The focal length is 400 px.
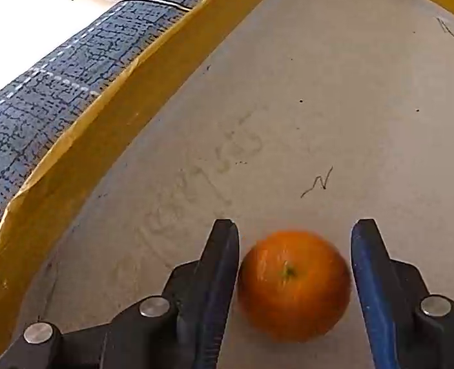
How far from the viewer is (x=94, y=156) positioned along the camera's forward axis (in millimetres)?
128

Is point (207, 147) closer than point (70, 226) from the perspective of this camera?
No

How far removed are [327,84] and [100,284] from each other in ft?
0.46

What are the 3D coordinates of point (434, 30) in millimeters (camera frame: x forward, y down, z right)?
(226, -102, 138)

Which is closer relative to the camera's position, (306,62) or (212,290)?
(212,290)

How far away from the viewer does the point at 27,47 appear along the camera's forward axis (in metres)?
1.16

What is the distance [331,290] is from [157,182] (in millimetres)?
76

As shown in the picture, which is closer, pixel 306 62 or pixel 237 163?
pixel 237 163

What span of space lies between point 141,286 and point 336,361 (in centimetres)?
7.3

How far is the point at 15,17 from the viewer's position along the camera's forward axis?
1.22 meters

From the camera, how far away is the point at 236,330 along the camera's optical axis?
0.434 feet

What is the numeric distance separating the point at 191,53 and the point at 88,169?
0.07 meters

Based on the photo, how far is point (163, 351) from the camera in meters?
0.08

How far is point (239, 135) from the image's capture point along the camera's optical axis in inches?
6.58

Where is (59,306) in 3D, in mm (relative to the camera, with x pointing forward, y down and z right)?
(127, 44, -60)

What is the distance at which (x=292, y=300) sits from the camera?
0.11m

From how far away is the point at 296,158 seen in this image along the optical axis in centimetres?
16.7
